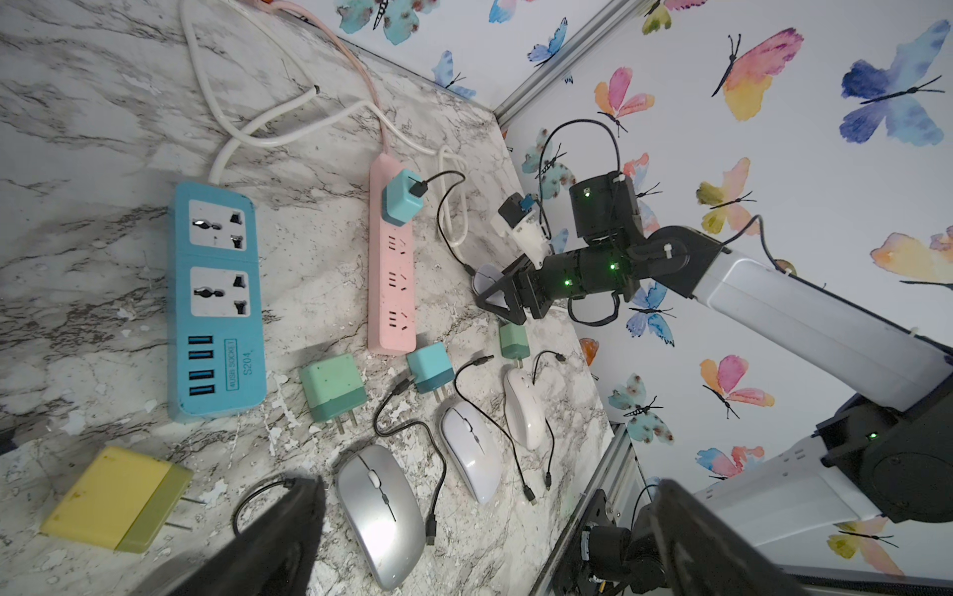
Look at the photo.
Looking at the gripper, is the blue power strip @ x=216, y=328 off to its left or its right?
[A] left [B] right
[A] left
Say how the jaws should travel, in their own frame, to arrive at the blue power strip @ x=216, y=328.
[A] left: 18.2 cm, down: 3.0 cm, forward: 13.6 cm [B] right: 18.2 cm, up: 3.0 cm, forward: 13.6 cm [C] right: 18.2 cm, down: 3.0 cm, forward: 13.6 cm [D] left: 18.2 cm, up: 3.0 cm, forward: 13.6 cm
[A] left: 18.2 cm, down: 3.0 cm, forward: 13.6 cm
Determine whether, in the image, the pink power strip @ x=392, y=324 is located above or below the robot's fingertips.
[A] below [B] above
[B] above
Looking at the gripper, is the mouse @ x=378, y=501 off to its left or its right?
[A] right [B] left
[B] left
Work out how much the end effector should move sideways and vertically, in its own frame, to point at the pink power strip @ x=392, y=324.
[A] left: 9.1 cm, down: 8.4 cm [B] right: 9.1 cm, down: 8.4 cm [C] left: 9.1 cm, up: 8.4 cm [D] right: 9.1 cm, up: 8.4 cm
[A] left: 9.1 cm, down: 8.4 cm
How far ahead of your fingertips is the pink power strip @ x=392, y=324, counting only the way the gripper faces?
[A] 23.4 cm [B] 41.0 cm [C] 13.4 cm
[A] 23.4 cm
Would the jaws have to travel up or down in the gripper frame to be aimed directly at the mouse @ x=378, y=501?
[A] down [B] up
[A] down
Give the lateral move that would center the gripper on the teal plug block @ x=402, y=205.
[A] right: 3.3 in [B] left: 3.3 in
[B] left: 3.3 in
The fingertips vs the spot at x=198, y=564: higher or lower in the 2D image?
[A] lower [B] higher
[B] higher
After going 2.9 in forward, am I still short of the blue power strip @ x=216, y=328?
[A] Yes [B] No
[A] Yes
